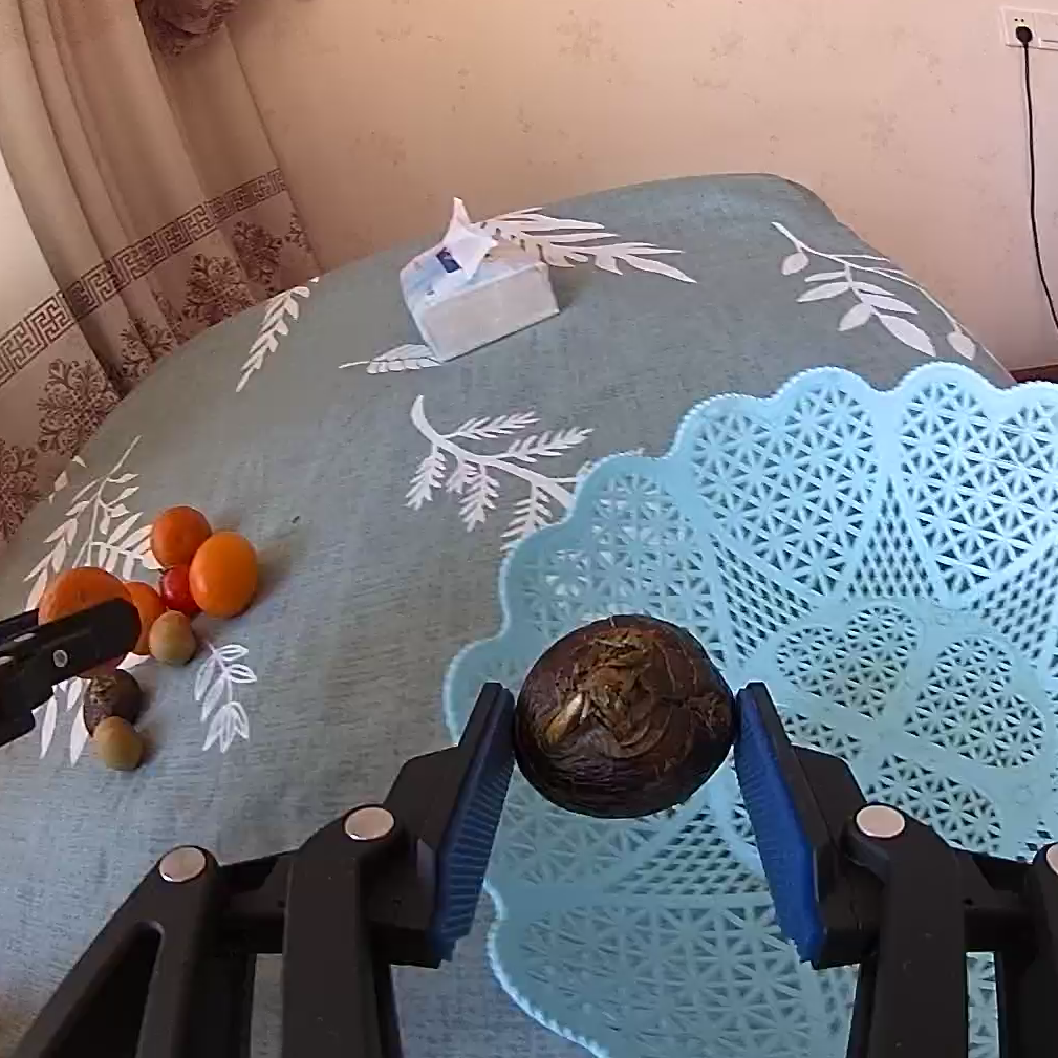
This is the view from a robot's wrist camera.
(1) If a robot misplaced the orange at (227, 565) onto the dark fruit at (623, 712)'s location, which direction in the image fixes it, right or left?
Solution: left
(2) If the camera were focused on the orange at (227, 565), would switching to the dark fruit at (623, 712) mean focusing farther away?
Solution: no
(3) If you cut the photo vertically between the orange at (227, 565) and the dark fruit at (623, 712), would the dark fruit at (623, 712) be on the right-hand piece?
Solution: yes
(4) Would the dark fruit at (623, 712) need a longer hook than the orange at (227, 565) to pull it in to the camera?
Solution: no
